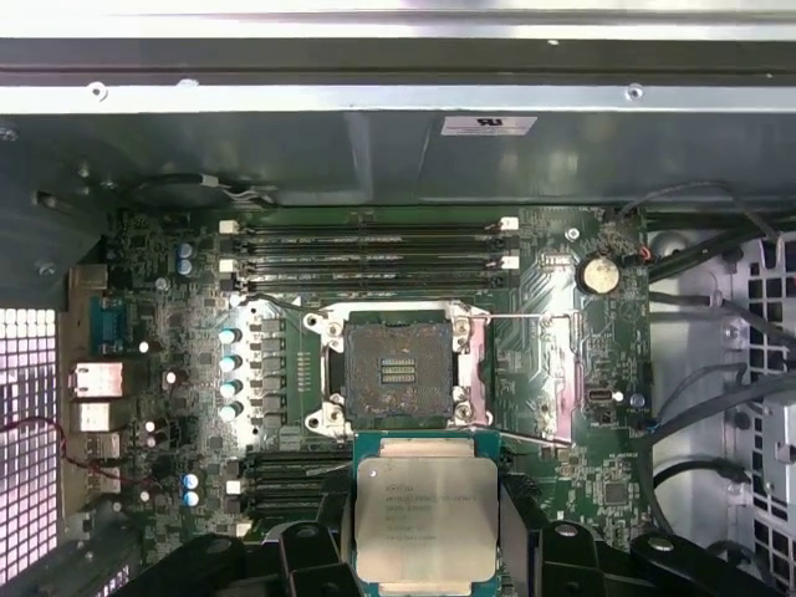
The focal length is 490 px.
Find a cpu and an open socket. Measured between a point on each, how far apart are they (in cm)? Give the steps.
Cpu: pixel (423, 499), depth ~ 14.4 cm
Open socket: pixel (396, 368), depth ~ 27.4 cm
Offset in the image plane ~ 2.3 cm
Depth offset = 27.4 - 14.4 = 13.0 cm
Total distance = sqrt(offset in the image plane**2 + depth offset**2) = sqrt(2.3**2 + 13.0**2) = 13.2 cm
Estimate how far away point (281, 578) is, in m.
0.10
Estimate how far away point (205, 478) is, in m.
0.27
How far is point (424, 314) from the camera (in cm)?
27.7
